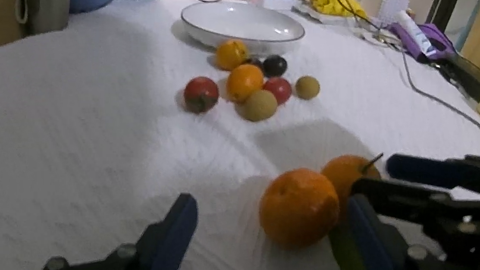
Please work out how wide the yellow-brown round fruit @ (261, 105) is. In mm, please. Digits only.
=> 30
Please compute the straight-line distance between the dark fruit @ (201, 94) and the yellow-brown round fruit @ (261, 105). In mm, please. Digits only.
=> 49
Find the depth of the dark fruit @ (201, 94). In mm, please. Digits only.
=> 202
Which one is more in the foreground, the yellow-brown round fruit @ (261, 105) or the white plate @ (268, 32)?
=> yellow-brown round fruit
